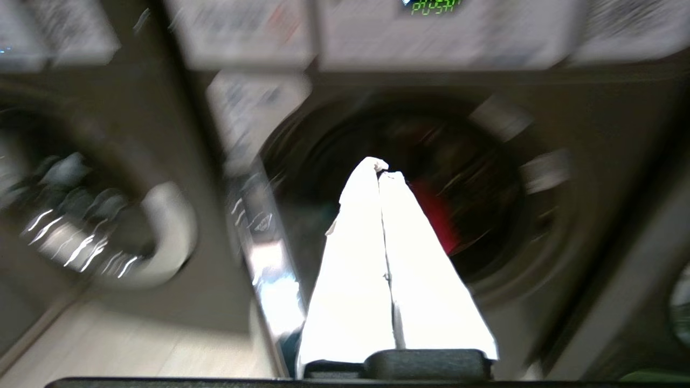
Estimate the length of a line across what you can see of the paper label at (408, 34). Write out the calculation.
Physical size ~ 27.8 cm
Opposite edges: (320, 34), (572, 34)
Size in the image = 572 - 320 = 252 px
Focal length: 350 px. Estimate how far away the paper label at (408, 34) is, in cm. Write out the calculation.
Distance from the camera = focal length * physical size / size in the image = 350 * 27.8 / 252 = 38.6 cm
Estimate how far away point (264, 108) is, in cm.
48.6
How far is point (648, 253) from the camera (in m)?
0.56
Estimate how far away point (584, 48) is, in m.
0.39
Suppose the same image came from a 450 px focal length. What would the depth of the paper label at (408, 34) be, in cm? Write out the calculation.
Distance from the camera = focal length * physical size / size in the image = 450 * 27.8 / 252 = 49.6 cm
